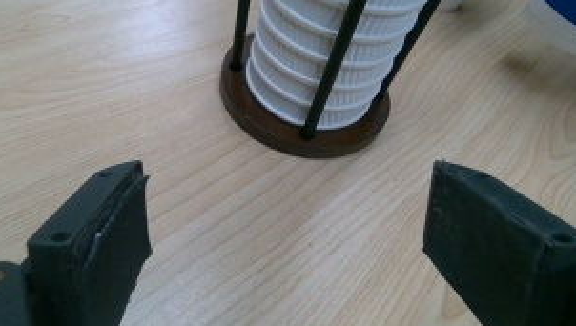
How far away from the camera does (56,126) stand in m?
0.209

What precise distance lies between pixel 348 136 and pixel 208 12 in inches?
5.81

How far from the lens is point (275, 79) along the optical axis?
223mm

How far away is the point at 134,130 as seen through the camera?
22.1cm

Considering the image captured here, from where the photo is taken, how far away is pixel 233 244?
0.194 metres

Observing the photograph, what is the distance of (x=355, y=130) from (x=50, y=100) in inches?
6.88

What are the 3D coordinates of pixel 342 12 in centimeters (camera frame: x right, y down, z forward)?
(2.3, -6.5, 18.2)

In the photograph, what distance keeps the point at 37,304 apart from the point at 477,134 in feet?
0.930

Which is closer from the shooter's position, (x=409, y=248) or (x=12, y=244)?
(x=12, y=244)

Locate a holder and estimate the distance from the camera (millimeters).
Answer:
(309, 126), 225 millimeters

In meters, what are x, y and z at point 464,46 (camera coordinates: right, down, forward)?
(0.144, -0.096, 0.356)

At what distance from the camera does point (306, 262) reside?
0.652 ft

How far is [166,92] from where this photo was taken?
24.4 centimetres

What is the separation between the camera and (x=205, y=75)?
26.1 centimetres

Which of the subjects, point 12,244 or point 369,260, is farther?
point 369,260

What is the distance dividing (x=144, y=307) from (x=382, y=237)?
12.2 centimetres

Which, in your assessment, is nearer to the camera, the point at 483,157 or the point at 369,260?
the point at 369,260

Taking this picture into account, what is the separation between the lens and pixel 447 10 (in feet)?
1.266
